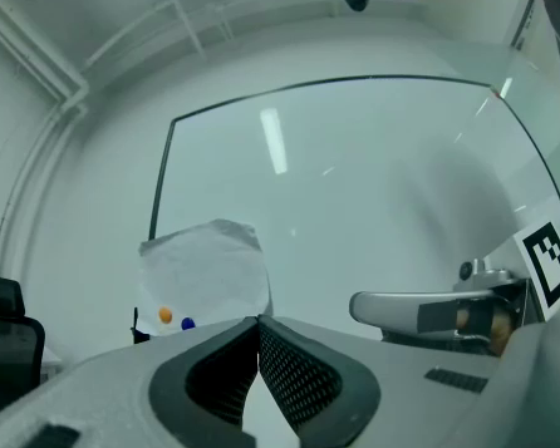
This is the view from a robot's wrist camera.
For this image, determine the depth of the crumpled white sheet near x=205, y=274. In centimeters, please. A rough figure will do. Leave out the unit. 32
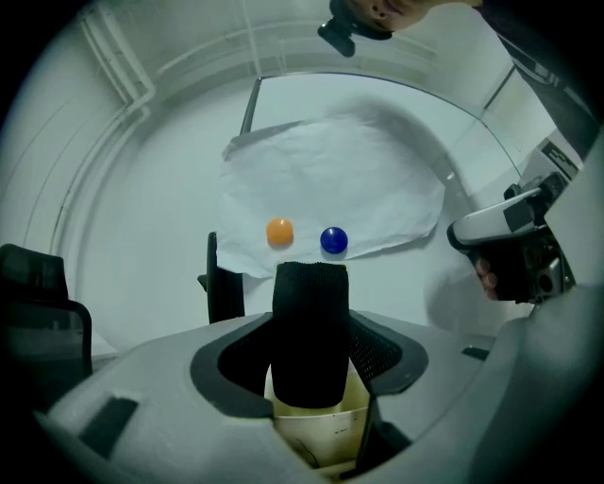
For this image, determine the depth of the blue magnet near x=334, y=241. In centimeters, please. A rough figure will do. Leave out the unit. 14
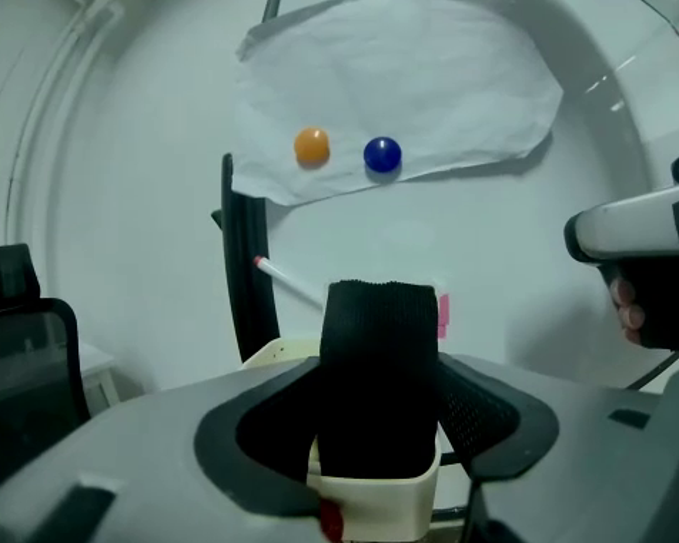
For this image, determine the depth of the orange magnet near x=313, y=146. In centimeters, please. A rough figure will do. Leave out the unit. 16
